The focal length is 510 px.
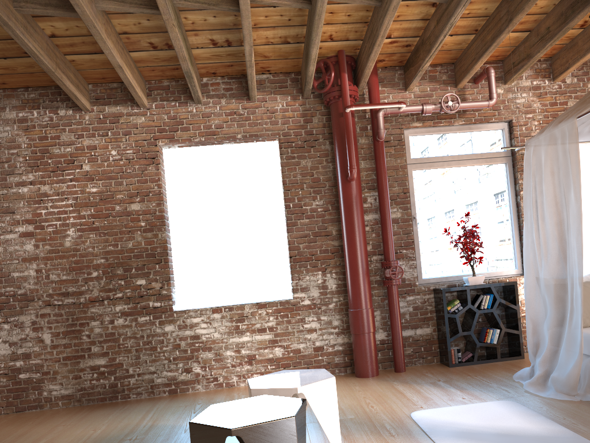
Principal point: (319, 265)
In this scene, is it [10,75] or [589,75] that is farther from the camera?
[589,75]

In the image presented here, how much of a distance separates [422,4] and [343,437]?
3.73m

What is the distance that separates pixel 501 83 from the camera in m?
5.87

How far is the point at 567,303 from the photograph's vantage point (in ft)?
13.5

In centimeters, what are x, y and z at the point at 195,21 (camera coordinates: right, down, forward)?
(-110, -212, 443)

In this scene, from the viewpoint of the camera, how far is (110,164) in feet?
17.8

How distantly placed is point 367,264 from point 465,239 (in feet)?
3.69

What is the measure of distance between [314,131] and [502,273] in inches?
106

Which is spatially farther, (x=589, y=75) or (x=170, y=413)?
(x=589, y=75)

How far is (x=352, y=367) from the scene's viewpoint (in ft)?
18.4

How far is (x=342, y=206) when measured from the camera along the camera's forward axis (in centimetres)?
539

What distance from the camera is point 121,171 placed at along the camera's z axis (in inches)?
213

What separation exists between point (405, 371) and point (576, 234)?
92.9 inches

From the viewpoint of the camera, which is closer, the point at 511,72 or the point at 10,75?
the point at 10,75

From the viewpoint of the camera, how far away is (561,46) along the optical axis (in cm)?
565

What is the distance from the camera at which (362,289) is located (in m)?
5.34

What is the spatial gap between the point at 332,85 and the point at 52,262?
3.48 metres

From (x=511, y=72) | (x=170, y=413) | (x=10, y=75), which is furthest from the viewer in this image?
(x=511, y=72)

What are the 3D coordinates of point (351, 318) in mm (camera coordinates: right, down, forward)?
(335, 556, 5379)

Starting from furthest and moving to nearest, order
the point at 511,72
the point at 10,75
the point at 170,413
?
the point at 511,72 > the point at 10,75 > the point at 170,413

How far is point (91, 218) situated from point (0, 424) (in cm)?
217

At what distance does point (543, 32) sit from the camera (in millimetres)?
5007

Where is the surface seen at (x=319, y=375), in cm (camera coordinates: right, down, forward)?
(0, 71, 330)
